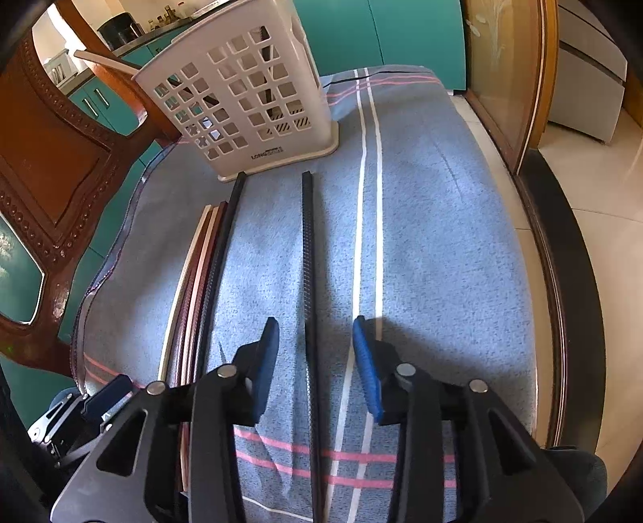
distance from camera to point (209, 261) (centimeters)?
About 17.1 cm
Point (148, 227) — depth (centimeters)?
About 22.4 cm
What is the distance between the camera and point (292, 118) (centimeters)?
About 16.2 cm
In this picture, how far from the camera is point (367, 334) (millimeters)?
About 98 mm
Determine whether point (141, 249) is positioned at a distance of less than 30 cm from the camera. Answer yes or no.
Yes
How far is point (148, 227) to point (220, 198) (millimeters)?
About 101 mm
